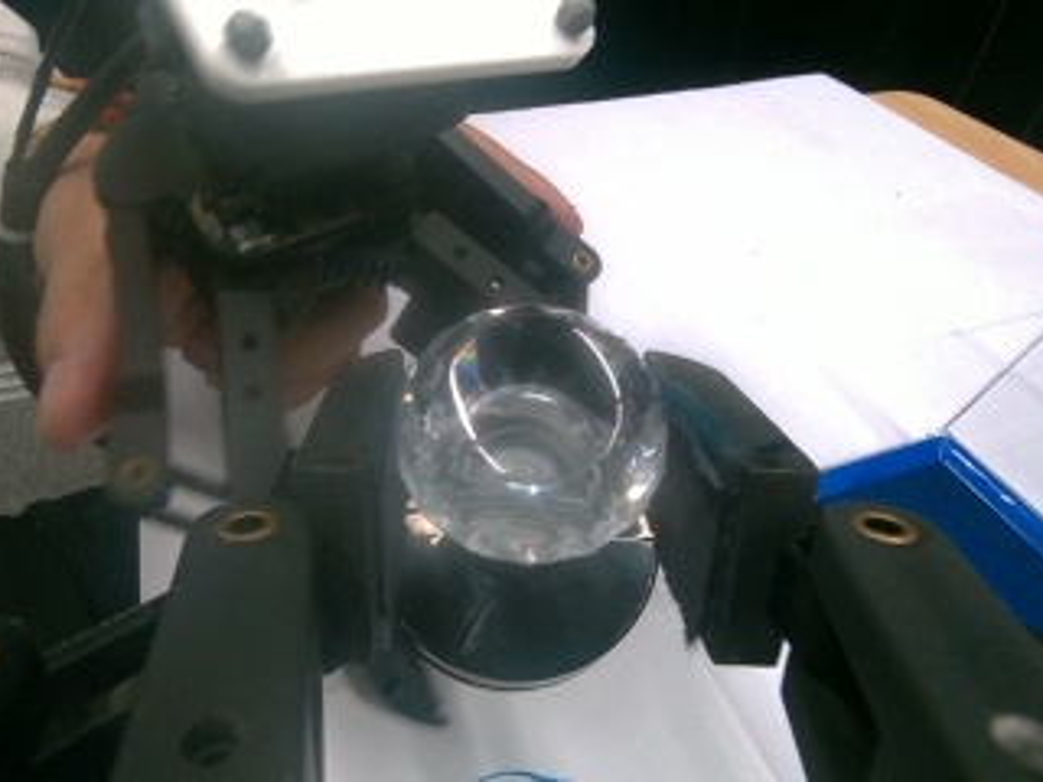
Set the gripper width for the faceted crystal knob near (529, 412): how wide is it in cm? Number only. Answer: 3
